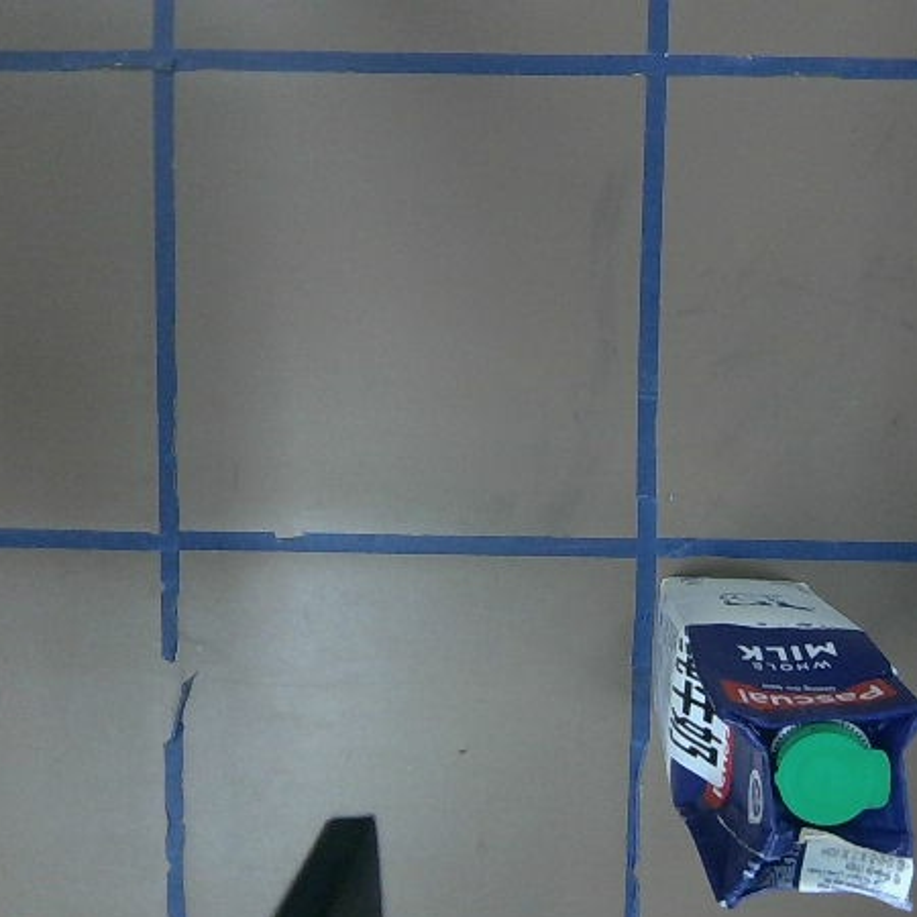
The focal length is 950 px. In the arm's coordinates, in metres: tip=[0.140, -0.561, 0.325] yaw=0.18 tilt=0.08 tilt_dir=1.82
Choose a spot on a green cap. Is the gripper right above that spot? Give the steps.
Green cap: at (834, 775)
Spot straight below the gripper: (621, 584)
Offset right in the image ≈ 0.061 m
Offset up in the image ≈ -0.038 m
Image right, in the arm's axes = (cos(yaw), sin(yaw)) = (cos(0.18), sin(0.18)) = (0.984, 0.179)
Image up, in the arm's axes = (-sin(yaw), cos(yaw)) = (-0.179, 0.984)
Move = offset right * image right + offset up * image up = 0.061 * (0.984, 0.179) + (-0.038) * (-0.179, 0.984) = (0.067, -0.026) m
Goal = tip + move = (0.140, -0.561) + (0.067, -0.026) = (0.207, -0.587) m
Distance to move = sqrt(0.067^2 + (-0.026)^2) = 0.072 m
Lined up (within 0.02 m)? 0.072 >= 0.02, so no
